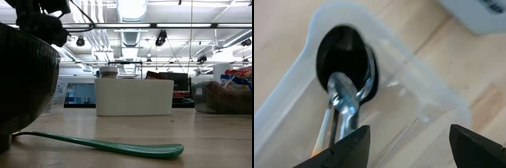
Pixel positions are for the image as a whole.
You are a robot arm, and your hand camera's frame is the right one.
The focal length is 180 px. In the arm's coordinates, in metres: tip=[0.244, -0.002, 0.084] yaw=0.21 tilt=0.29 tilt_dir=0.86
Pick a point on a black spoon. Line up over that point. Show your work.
Black spoon: at (346, 58)
Going straight down, the gripper lands at: (383, 103)
Gap right in the picture ≈ -0.037 m
Gap up in the picture ≈ 0.048 m
Picture right, in the arm's axes = (cos(yaw), sin(yaw)) = (cos(0.21), sin(0.21)) = (0.978, 0.208)
Picture up, in the arm's axes = (-sin(yaw), cos(yaw)) = (-0.208, 0.978)
Move = gap right × picture right + gap up × picture up = -0.037 × (0.978, 0.208) + 0.048 × (-0.208, 0.978) = (-0.046, 0.039) m
Target = tip + move = (0.244, -0.002) + (-0.046, 0.039) = (0.198, 0.037) m
Distance to move = √((-0.046)² + 0.039²) = 0.060 m
Lined up already (within 0.02 m)? 0.060 ≥ 0.02, so no
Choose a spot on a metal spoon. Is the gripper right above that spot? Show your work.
Metal spoon: at (341, 96)
Going straight down, the gripper lands at: (383, 103)
Gap right in the picture ≈ -0.044 m
Gap up in the picture ≈ 0.015 m
Picture right, in the arm's axes = (cos(yaw), sin(yaw)) = (cos(0.21), sin(0.21)) = (0.978, 0.208)
Picture up, in the arm's axes = (-sin(yaw), cos(yaw)) = (-0.208, 0.978)
Move = gap right × picture right + gap up × picture up = -0.044 × (0.978, 0.208) + 0.015 × (-0.208, 0.978) = (-0.046, 0.006) m
Target = tip + move = (0.244, -0.002) + (-0.046, 0.006) = (0.198, 0.004) m
Distance to move = √((-0.046)² + 0.006²) = 0.046 m
Lined up (within 0.02 m)? 0.046 ≥ 0.02, so no
